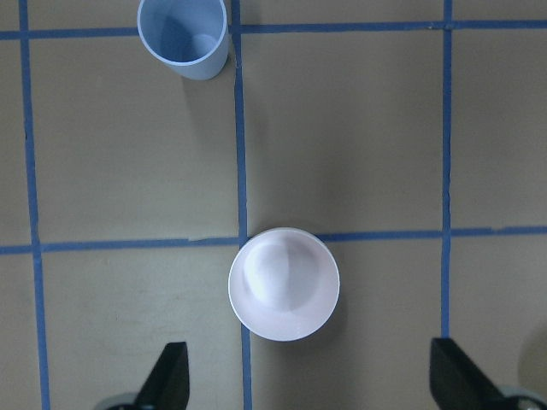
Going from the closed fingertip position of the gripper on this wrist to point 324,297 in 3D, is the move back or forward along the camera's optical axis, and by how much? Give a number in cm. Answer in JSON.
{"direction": "forward", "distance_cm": 28.4}

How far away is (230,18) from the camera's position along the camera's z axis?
1.440 feet

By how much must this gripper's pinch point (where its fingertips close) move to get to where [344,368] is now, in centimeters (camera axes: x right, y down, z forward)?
(6.7, 13.6, 30.6)

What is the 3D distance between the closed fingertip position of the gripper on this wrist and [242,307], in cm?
29.7

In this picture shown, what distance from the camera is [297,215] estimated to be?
0.455 meters

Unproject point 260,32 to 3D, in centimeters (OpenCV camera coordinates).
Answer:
(-1.9, -19.2, 44.0)

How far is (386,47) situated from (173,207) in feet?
0.988

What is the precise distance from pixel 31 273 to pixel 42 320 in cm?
5.6

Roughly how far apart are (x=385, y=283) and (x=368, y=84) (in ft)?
0.754

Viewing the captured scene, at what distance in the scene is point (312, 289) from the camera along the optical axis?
45.5 cm

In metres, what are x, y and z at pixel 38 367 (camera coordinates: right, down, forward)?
(-0.278, 0.191, 0.458)

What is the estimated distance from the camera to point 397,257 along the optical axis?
460 mm

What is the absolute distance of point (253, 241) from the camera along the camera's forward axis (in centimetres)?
43.3

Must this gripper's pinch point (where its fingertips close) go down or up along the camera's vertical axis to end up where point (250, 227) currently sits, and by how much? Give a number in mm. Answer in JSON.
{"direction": "up", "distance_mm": 32}

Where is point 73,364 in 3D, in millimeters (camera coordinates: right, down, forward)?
(-238, 187, 459)

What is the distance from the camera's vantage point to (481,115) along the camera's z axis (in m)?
0.451

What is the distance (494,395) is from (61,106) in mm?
477

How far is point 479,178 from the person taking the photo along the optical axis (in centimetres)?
45.6

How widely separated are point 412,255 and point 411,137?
13.7cm

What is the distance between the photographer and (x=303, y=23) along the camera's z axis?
17.35 inches

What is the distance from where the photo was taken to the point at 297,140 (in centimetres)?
44.9

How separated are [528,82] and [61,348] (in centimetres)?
61.8
